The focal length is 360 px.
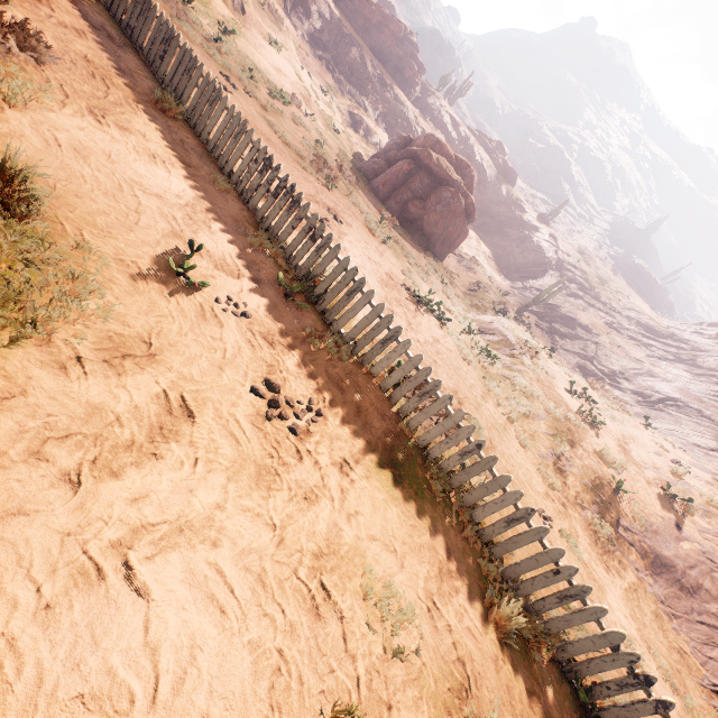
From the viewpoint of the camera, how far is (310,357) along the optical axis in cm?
510

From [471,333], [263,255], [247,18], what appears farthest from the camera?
[247,18]

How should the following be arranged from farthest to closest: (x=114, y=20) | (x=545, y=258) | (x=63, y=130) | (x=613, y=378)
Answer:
(x=545, y=258)
(x=613, y=378)
(x=114, y=20)
(x=63, y=130)

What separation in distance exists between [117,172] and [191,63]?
4.48m

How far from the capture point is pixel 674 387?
30547 millimetres

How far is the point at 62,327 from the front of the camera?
9.34 feet

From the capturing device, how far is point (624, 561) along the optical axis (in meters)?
8.76

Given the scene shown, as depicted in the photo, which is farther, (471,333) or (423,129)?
(423,129)

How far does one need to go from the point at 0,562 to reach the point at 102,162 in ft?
15.1

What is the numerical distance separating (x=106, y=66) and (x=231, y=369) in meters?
6.61

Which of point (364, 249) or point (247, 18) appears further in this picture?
point (247, 18)

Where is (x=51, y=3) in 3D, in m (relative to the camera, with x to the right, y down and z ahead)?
(-5.40, -6.22, 6.29)

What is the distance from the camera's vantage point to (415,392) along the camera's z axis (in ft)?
19.0

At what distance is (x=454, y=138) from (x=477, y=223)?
11891 millimetres

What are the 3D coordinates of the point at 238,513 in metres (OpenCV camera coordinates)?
(-0.97, 1.24, 2.88)

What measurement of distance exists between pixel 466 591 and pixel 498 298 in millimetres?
27463

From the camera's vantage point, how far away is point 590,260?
58.9 metres

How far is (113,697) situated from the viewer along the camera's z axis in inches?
65.9

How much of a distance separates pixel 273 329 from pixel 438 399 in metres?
2.54

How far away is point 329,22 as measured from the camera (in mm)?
35469

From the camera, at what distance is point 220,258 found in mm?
5109

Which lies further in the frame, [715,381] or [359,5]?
[359,5]

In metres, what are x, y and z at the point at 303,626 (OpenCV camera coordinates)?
(-0.39, 1.88, 2.53)
